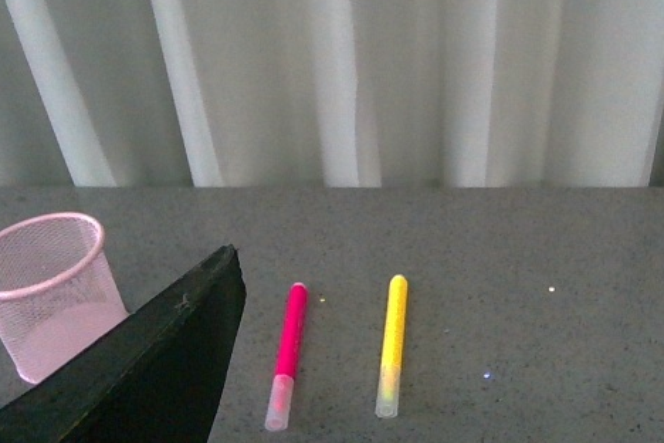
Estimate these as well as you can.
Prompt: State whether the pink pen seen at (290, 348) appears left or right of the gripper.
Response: left

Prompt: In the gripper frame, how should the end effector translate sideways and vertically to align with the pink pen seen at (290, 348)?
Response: 4.2 inches to the left, then 11.1 inches down

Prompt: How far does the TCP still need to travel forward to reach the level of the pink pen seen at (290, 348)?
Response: 8.4 inches

